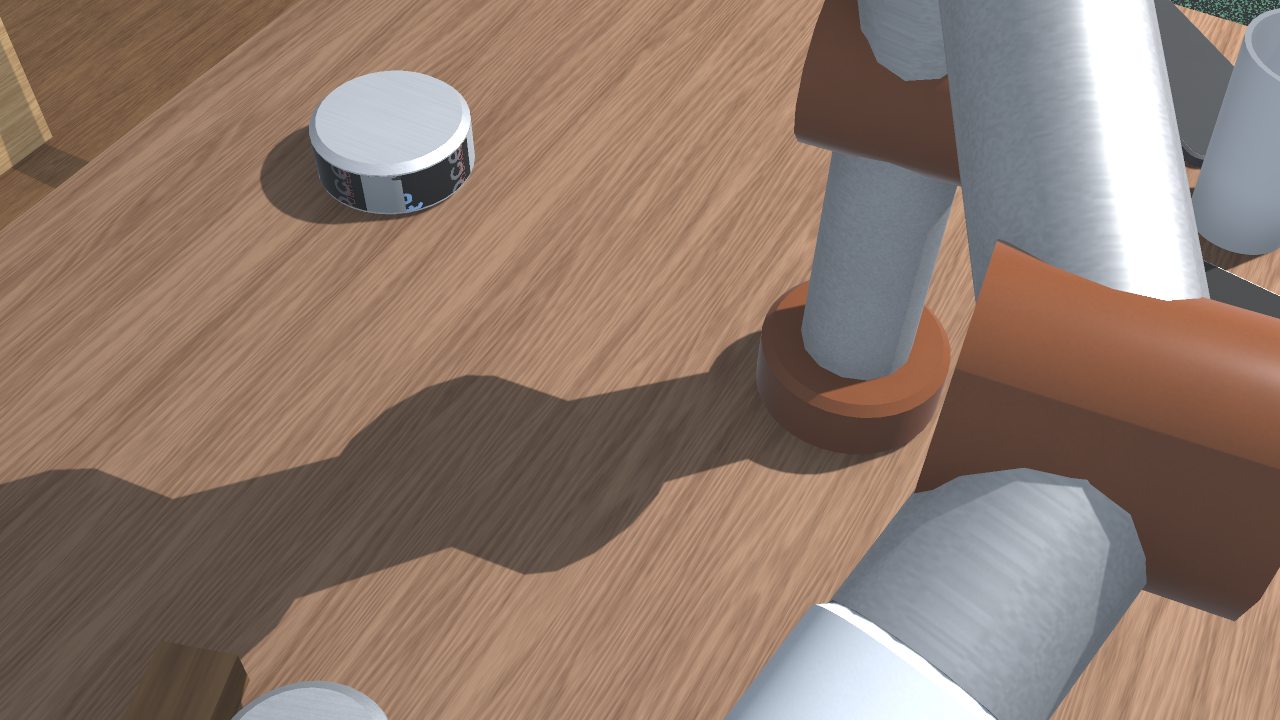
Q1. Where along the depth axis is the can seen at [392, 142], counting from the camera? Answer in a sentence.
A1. The range from the camera to the can seen at [392, 142] is 65.3 cm.

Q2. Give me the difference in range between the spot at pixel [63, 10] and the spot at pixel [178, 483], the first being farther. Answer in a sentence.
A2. Subtracting the depth of the spot at pixel [178, 483] from that of the spot at pixel [63, 10] gives 164.8 cm.

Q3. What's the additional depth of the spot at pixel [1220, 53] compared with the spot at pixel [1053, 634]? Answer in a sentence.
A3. The front-to-back separation from the spot at pixel [1053, 634] back to the spot at pixel [1220, 53] is 50.8 cm.

